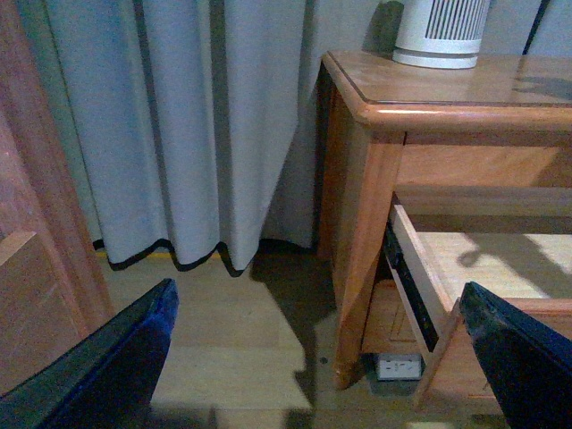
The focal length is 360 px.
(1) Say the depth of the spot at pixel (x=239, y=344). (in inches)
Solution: 28.0
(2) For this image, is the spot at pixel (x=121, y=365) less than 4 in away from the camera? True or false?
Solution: True.
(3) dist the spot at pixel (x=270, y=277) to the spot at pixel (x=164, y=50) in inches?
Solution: 21.3
